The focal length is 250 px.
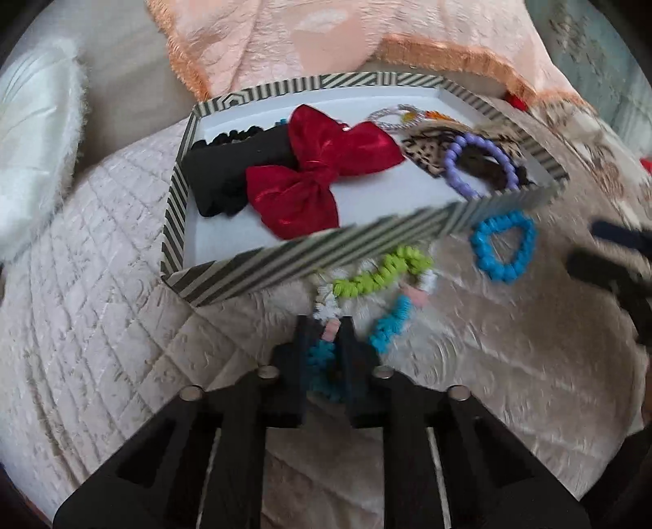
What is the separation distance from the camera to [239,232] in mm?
151

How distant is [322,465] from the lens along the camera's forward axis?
0.273 ft

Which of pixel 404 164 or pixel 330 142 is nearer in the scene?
pixel 330 142

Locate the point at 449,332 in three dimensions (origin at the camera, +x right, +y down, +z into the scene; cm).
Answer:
(6.5, 3.4, 11.5)

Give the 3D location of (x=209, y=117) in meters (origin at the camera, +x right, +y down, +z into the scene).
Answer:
(-0.127, -0.166, 0.223)

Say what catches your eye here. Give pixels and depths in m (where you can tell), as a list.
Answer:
- blue bead bracelet (503,246)
- purple bead bracelet (461,163)
- black scrunchie (228,171): 0.136 m
- striped tray (261,267): 0.112 m
- peach fringed cover (367,41)
- red bow (322,171): 0.148 m

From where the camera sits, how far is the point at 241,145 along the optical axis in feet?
0.473

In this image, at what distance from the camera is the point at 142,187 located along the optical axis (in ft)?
0.647

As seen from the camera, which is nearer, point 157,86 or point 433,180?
point 433,180

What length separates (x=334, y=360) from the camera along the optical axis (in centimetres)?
10.6

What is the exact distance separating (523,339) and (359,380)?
0.348 ft

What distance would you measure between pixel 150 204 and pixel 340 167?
167mm

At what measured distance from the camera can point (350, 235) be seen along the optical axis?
11.1 centimetres

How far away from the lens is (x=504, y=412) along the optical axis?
0.086 metres

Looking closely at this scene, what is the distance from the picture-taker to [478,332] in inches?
4.43

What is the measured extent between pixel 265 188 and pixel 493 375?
0.163m

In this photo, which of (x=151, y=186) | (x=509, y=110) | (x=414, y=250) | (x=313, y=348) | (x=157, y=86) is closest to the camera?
(x=313, y=348)

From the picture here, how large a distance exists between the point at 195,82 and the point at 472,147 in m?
0.362
